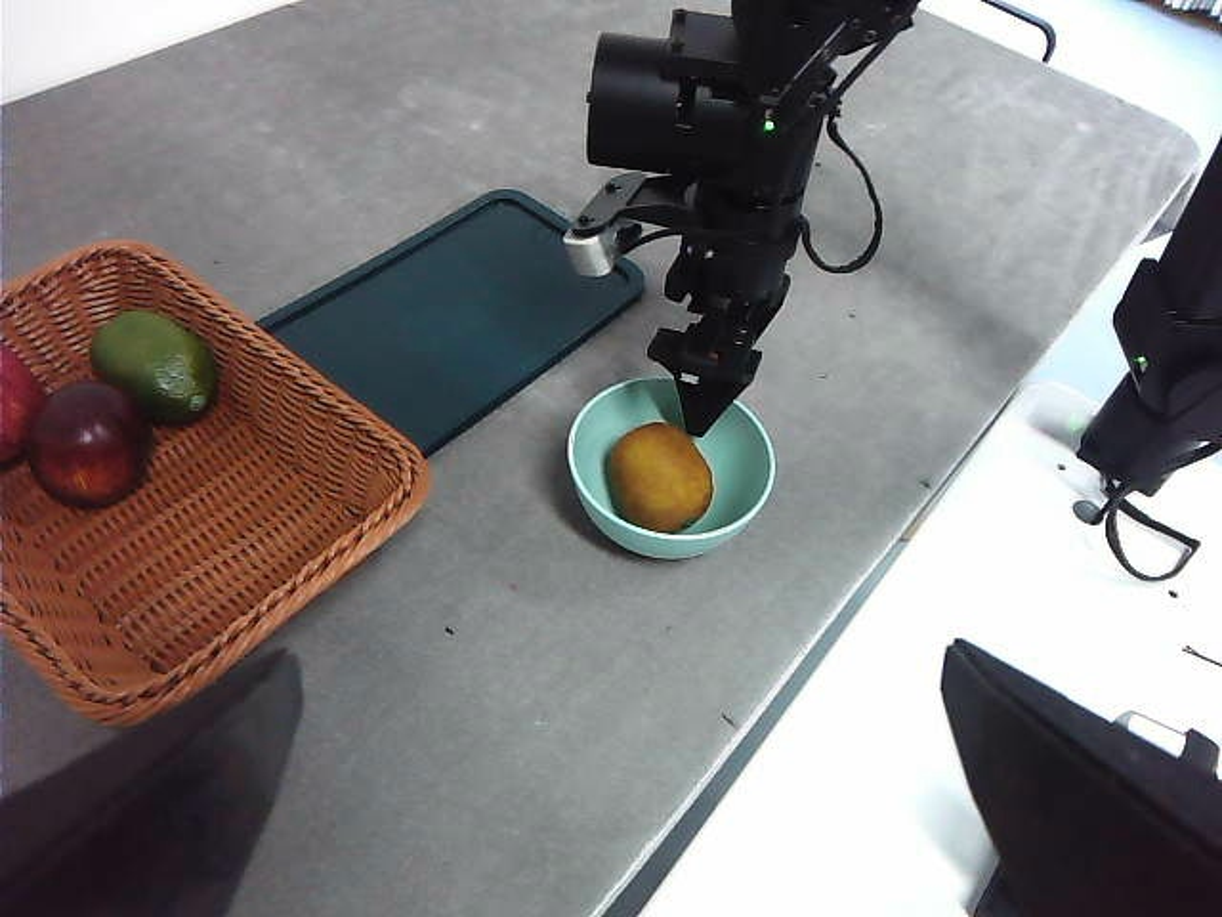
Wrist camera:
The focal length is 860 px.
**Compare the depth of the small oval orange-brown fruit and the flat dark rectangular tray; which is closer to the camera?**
the small oval orange-brown fruit

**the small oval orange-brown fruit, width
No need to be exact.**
about 0.06 metres

